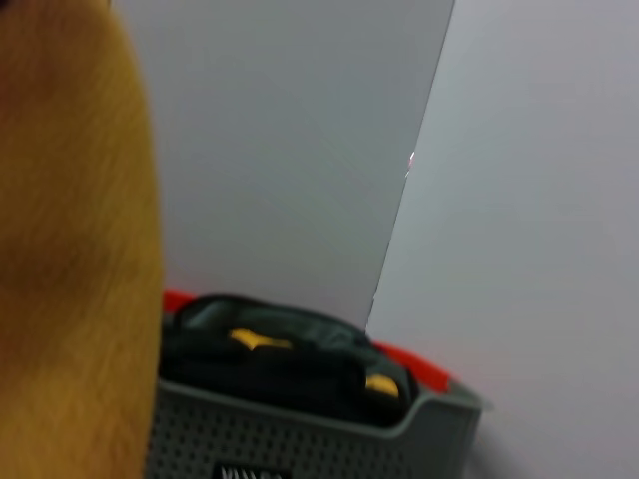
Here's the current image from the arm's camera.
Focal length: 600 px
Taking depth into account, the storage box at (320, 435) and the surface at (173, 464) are 10.6 centimetres apart.
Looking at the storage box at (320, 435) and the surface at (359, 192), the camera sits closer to the storage box at (320, 435).
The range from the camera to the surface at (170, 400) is 42.4 centimetres.
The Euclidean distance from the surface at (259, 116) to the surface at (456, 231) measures 25.9 centimetres.
